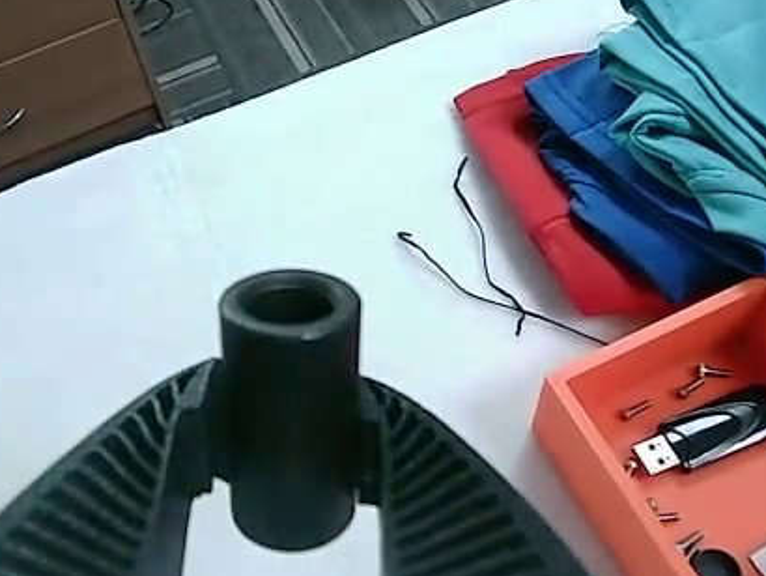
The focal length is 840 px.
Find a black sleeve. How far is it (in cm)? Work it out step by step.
Pixel: (292, 406)
Endpoints: (217, 410), (361, 410)
Apparent span = 361 − 217 = 144 px
Real span ≈ 2.2 cm
Distance = focal length × real span ÷ apparent span = 840 × 2.2 ÷ 144 = 12.8 cm
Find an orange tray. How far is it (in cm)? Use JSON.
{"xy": [581, 423], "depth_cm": 28.3}
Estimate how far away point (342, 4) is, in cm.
139.4
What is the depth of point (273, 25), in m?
1.396
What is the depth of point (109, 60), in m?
1.238
